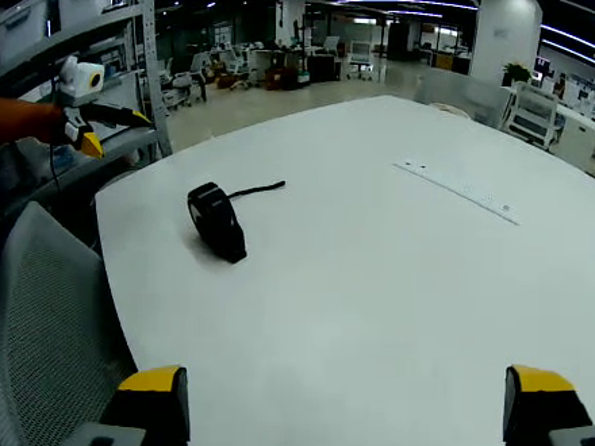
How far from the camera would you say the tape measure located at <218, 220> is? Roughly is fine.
0.4 m
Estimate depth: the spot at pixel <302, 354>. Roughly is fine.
0.3 m
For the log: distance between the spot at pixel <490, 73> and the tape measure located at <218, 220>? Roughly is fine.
5.7 m
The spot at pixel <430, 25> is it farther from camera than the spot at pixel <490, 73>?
Yes
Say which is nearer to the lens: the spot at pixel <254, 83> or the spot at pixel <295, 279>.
The spot at pixel <295, 279>
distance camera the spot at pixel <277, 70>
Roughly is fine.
4.1 m
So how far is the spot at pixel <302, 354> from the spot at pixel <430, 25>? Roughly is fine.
6.7 m
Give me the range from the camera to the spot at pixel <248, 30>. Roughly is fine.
5.2 m
